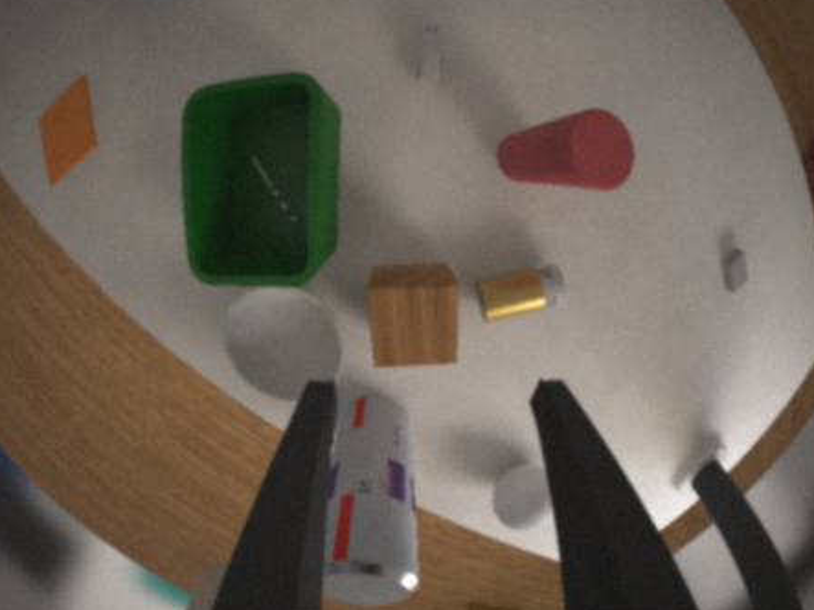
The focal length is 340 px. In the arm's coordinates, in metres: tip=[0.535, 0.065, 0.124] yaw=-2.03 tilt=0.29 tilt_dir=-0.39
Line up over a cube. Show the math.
Cube: at (414, 315)
Spot straight below the gripper: (426, 320)
Gap right in the image ≈ -0.006 m
Gap up in the image ≈ 0.003 m
Image right, in the arm's axes = (cos(yaw), sin(yaw)) = (cos(-2.03), sin(-2.03)) = (-0.443, -0.896)
Image up, in the arm's axes = (-sin(yaw), cos(yaw)) = (0.896, -0.443)
Move = gap right × image right + gap up × image up = -0.006 × (-0.443, -0.896) + 0.003 × (0.896, -0.443) = (0.005, 0.004) m
Goal = tip + move = (0.535, 0.065) + (0.005, 0.004) = (0.540, 0.069) m
Distance to move = √(0.005² + 0.004²) = 0.006 m
Already lined up (within 0.02 m)? 0.006 < 0.02, so yes
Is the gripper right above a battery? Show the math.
Battery: at (520, 293)
Spot straight below the gripper: (426, 320)
Gap right in the image ≈ 0.055 m
Gap up in the image ≈ 0.009 m
Image right, in the arm's axes = (cos(yaw), sin(yaw)) = (cos(-2.03), sin(-2.03)) = (-0.443, -0.896)
Image up, in the arm's axes = (-sin(yaw), cos(yaw)) = (0.896, -0.443)
Move = gap right × image right + gap up × image up = 0.055 × (-0.443, -0.896) + 0.009 × (0.896, -0.443) = (-0.016, -0.053) m
Goal = tip + move = (0.535, 0.065) + (-0.016, -0.053) = (0.519, 0.012) m
Distance to move = √((-0.016)² + (-0.053)²) = 0.055 m
Lined up (within 0.02 m)? 0.055 ≥ 0.02, so no
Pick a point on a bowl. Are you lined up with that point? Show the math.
Bowl: at (283, 340)
Spot straight below the gripper: (426, 320)
Gap right in the image ≈ -0.089 m
Gap up in the image ≈ -0.034 m
Image right, in the arm's axes = (cos(yaw), sin(yaw)) = (cos(-2.03), sin(-2.03)) = (-0.443, -0.896)
Image up, in the arm's axes = (-sin(yaw), cos(yaw)) = (0.896, -0.443)
Move = gap right × image right + gap up × image up = -0.089 × (-0.443, -0.896) + (-0.034) × (0.896, -0.443) = (0.009, 0.095) m
Goal = tip + move = (0.535, 0.065) + (0.009, 0.095) = (0.544, 0.160) m
Distance to move = √(0.009² + 0.095²) = 0.095 m
Lined up (within 0.02 m)? 0.095 ≥ 0.02, so no
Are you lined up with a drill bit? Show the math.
Drill bit: at (272, 188)
Spot straight below the gripper: (426, 320)
Gap right in the image ≈ -0.086 m
Gap up in the image ≈ 0.064 m
Image right, in the arm's axes = (cos(yaw), sin(yaw)) = (cos(-2.03), sin(-2.03)) = (-0.443, -0.896)
Image up, in the arm's axes = (-sin(yaw), cos(yaw)) = (0.896, -0.443)
Move = gap right × image right + gap up × image up = -0.086 × (-0.443, -0.896) + 0.064 × (0.896, -0.443) = (0.095, 0.049) m
Goal = tip + move = (0.535, 0.065) + (0.095, 0.049) = (0.630, 0.114) m
Distance to move = √(0.095² + 0.049²) = 0.107 m
Lined up (within 0.02 m)? 0.107 ≥ 0.02, so no
